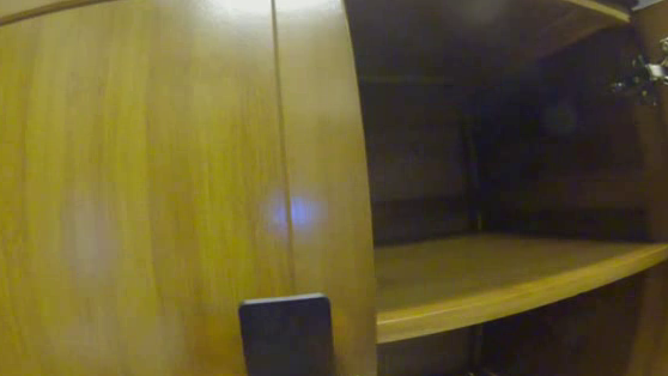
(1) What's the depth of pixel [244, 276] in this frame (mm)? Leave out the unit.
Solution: 158
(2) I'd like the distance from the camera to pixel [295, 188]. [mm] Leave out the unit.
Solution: 166
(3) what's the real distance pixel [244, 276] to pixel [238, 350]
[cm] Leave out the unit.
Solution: 4.0
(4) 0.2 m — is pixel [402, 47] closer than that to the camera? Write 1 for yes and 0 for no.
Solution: 0
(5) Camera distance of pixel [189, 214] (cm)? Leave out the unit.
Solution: 15.5
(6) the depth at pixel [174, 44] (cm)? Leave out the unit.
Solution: 15.7
